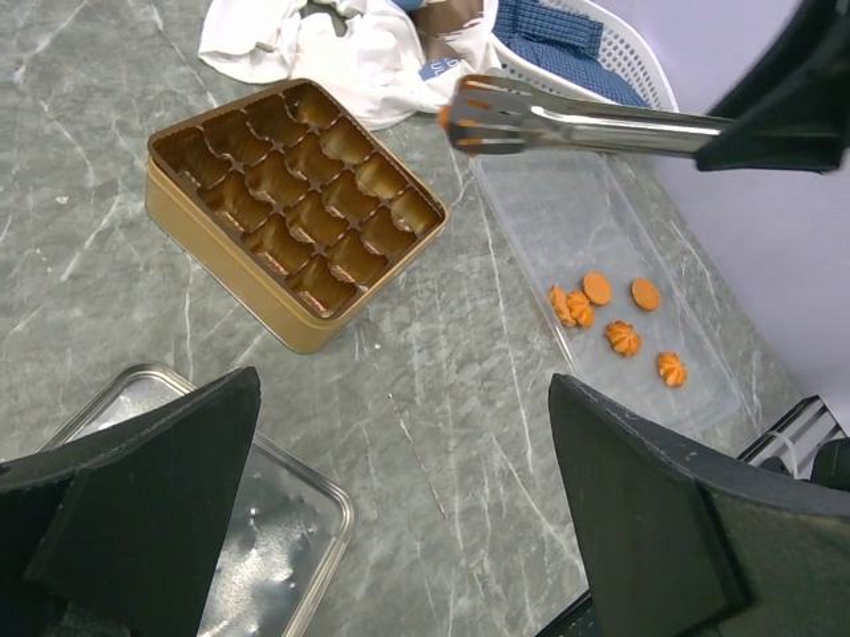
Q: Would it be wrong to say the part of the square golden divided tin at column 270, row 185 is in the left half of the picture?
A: no
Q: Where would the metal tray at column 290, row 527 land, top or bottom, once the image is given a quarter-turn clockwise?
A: top
